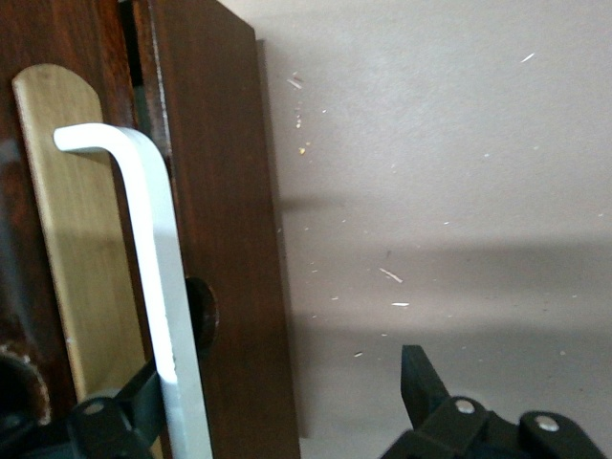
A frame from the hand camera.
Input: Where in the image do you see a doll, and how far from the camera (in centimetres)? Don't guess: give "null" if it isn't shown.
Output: null
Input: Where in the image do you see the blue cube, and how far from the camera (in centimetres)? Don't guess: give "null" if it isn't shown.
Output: null
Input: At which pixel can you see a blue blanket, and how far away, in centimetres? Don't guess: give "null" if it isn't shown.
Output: null
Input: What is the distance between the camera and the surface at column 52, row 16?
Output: Approx. 12.6 centimetres.
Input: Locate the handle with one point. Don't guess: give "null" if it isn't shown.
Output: column 163, row 288
